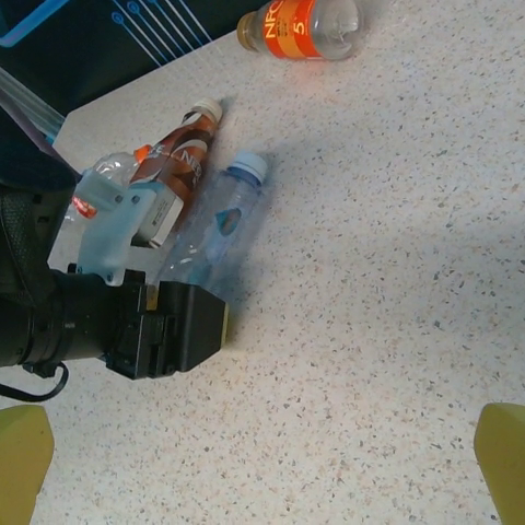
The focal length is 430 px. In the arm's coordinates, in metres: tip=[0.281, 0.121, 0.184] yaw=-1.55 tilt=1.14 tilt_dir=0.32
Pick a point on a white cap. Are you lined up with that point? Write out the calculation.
White cap: at (247, 161)
Going straight down, the gripper lands at: (451, 493)
Gap right in the image: about -0.091 m
Gap up in the image: about 0.251 m
Image right, in the arm's axes = (cos(yaw), sin(yaw)) = (cos(-1.55), sin(-1.55)) = (0.021, -1.000)
Image up, in the arm's axes = (-sin(yaw), cos(yaw)) = (1.000, 0.021)
Move = gap right * image right + gap up * image up = -0.091 * (0.021, -1.000) + 0.251 * (1.000, 0.021) = (0.249, 0.096) m
New position = tip + move = (0.281, 0.121) + (0.249, 0.096) = (0.530, 0.217) m
Length of the move = sqrt(0.249^2 + 0.096^2) = 0.267 m
Lined up (within 0.02 m)? 0.267 >= 0.02, so no
